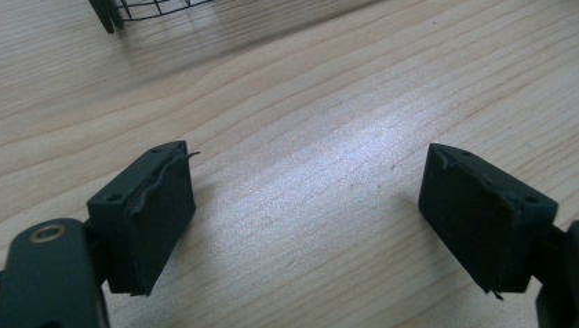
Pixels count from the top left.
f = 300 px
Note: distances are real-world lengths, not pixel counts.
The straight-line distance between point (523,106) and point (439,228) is three inches.
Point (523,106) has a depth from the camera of five inches.
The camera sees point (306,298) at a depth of four inches.
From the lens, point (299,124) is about five inches away.
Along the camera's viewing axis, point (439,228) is three inches out.
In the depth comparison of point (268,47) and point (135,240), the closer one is point (135,240).
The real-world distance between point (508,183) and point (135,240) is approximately three inches.
